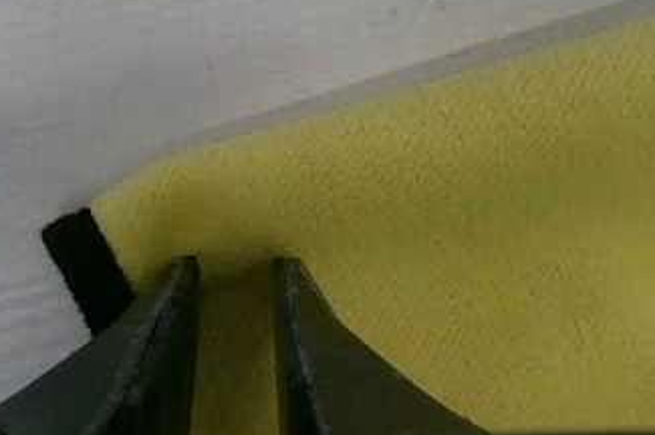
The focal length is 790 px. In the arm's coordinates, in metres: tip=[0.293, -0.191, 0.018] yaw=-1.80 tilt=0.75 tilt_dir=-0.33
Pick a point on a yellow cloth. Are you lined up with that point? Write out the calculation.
Yellow cloth: pixel (641, 224)
Where the gripper would land if it went straight down: (237, 269)
Gap right in the image ≈ 0.080 m
Gap up in the image ≈ 0.007 m
Image right, in the arm's axes = (cos(yaw), sin(yaw)) = (cos(-1.80), sin(-1.80)) = (-0.227, -0.974)
Image up, in the arm's axes = (-sin(yaw), cos(yaw)) = (0.974, -0.227)
Move = gap right * image right + gap up * image up = 0.080 * (-0.227, -0.974) + 0.007 * (0.974, -0.227) = (-0.011, -0.080) m
Target = tip + move = (0.293, -0.191) + (-0.011, -0.080) = (0.282, -0.271) m
Distance to move = sqrt((-0.011)^2 + (-0.080)^2) = 0.081 m
Lined up (within 0.02 m)? 0.081 >= 0.02, so no
